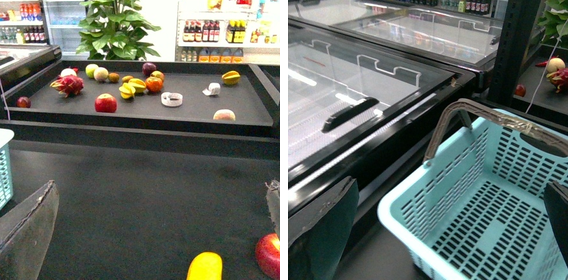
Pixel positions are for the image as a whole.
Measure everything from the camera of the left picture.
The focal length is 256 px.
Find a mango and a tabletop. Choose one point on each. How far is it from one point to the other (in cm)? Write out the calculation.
Mango: pixel (205, 266), depth ≈ 46.4 cm
Tabletop: pixel (142, 204), depth ≈ 65.5 cm
Difference in the image plane ≈ 12.7 cm
Depth difference = 65.5 − 46.4 = 19.1 cm
Total distance = √(difference in the image plane² + depth difference²) = √(12.7² + 19.1²) = 22.9 cm
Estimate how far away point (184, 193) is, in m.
0.685
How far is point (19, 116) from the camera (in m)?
0.982
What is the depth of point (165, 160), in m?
0.806
